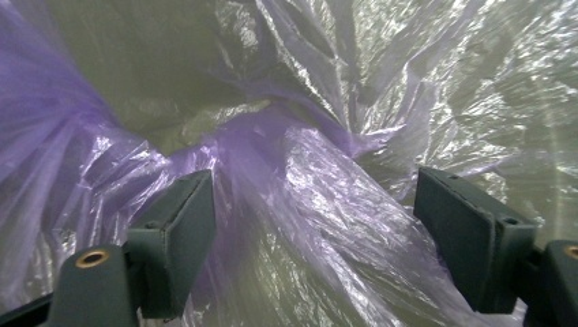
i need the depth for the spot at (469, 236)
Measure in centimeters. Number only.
7.4
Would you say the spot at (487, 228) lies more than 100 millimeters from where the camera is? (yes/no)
No
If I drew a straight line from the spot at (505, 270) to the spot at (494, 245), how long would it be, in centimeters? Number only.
0.6
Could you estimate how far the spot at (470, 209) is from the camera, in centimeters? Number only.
7.4
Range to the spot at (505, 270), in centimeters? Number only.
6.6
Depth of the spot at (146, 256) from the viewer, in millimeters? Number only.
64
